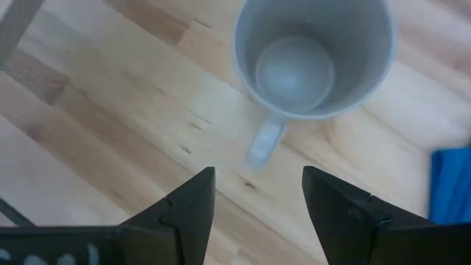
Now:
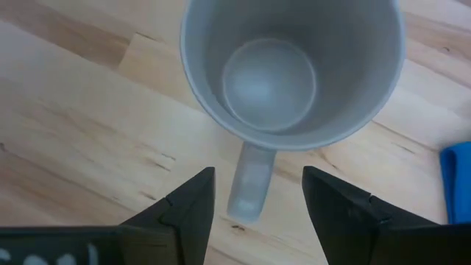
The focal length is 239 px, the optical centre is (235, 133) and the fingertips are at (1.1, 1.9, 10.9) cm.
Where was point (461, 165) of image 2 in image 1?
[446, 168]
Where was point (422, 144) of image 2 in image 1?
[416, 143]
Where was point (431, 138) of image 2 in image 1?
[428, 139]
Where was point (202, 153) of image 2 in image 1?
[231, 122]
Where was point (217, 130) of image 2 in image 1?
[247, 106]
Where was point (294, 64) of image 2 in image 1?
[317, 59]
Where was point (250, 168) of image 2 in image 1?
[264, 128]
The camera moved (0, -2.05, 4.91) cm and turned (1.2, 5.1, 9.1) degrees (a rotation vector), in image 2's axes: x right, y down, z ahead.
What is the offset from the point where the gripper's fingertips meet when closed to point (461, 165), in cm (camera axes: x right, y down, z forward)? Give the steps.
Match in image 1: (446, 168)
Lens distortion: small
Corrected for the turn = (446, 168) rotated by (-1.2, -5.1, -9.1) degrees = (414, 141)
Shift in x = 414 − 461 = -47 px
Pixels from centre = 414 − 235 = 179 px
Depth = (focal length × move right − pixels from centre × move ahead) / shift = (239 × 0 − 179 × 4.91) / (-47) = (0 − 878.89) / (-47) = -878.89 / (-47) = 18.7 cm
Right of the camera ≈ 17.9 cm
Down from the camera ≈ 2.6 cm
From the fingertips = (right, down, depth) − fingertips = (17.9, 2.6, 18.7) − (1.1, 1.9, 10.9) = (16.8, 0.7, 7.8) cm
Would the fingertips close on that exact spot? no
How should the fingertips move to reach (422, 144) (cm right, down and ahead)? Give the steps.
Match in image 1: (416, 143)
Lens distortion: small
Corrected for the turn = (416, 143) rotated by (-1.2, -5.1, -9.1) degrees = (384, 122)
Shift in x = 384 − 422 = -38 px
Pixels from centre = 384 − 235 = 149 px
Depth = (focal length × move right − pixels from centre × move ahead) / shift = (239 × 0 − 149 × 4.91) / (-38) = (0 − 731.59) / (-38) = -731.59 / (-38) = 19.3 cm
Right of the camera ≈ 15.3 cm
Down from the camera ≈ 0.9 cm
From the fingertips = (right, down, depth) − fingertips = (15.3, 0.9, 19.3) − (1.1, 1.9, 10.9) = (14.2, -1.0, 8.4) cm
Would the fingertips close on that exact spot? no
